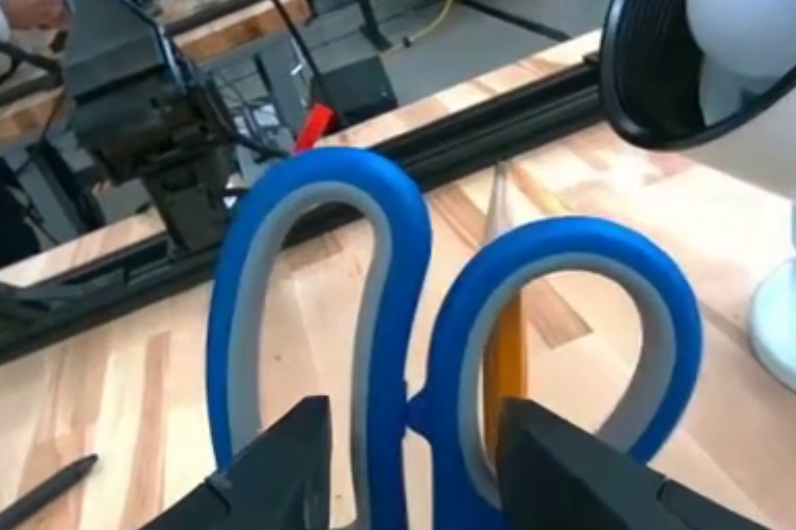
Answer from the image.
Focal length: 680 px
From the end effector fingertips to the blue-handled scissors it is 43 millimeters.
